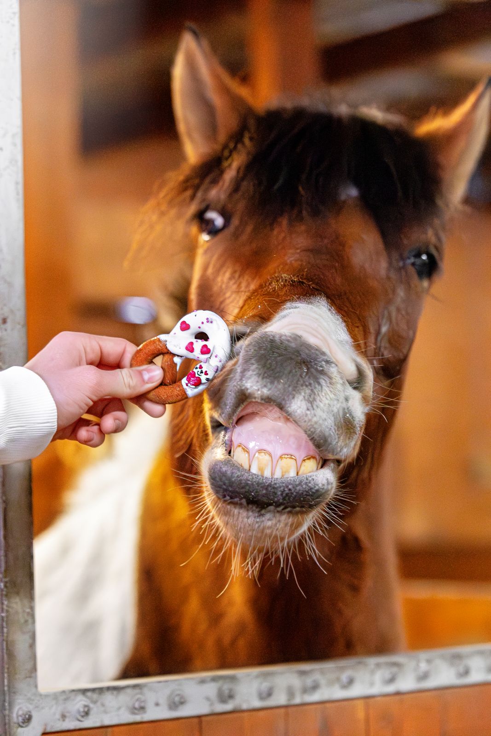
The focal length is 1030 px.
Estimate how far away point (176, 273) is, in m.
0.82
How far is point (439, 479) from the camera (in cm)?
89.7
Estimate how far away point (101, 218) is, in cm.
79.5
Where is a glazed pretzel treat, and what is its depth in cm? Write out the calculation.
Location: (183, 345)
Edge pixels: (147, 395), (222, 319)
Span in the image = sqrt((222 - 147)^2 + (395 - 319)^2) = 107 px
Actual span: about 7.5 cm
Depth = focal length * actual span / span in the image = 1030 * 7.5 / 107 = 72.2 cm
